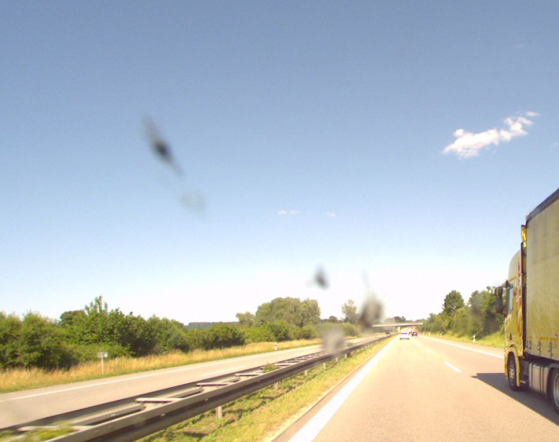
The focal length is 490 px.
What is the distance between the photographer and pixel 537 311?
9252 millimetres

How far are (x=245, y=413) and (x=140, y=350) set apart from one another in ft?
138

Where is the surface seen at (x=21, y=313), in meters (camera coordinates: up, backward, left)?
(-6.37, -36.48, 16.46)

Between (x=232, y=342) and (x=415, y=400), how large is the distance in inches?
2543

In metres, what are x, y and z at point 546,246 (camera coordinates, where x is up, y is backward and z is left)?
(-0.37, -8.42, -5.00)

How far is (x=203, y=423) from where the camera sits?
8.05m

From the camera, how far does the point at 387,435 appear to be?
21.2ft

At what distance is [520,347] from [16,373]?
1177 inches

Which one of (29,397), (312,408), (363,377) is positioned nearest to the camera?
(312,408)

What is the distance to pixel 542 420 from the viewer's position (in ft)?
22.2

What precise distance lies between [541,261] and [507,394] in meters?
3.38

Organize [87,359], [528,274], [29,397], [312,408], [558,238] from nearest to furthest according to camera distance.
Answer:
[558,238], [312,408], [528,274], [29,397], [87,359]

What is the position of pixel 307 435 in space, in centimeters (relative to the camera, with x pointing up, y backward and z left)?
(-306, -680, -39)

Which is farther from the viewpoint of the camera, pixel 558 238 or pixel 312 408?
pixel 312 408

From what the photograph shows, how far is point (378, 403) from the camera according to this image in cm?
953

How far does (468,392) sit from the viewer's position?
10.6 m

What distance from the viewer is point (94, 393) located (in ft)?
54.8

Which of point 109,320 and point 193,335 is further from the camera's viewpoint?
point 193,335

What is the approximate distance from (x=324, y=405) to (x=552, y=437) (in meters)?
4.83

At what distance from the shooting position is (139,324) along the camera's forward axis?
4764 centimetres

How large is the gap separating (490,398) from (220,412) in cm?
564

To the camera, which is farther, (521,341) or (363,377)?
(363,377)

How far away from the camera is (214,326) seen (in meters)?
68.7
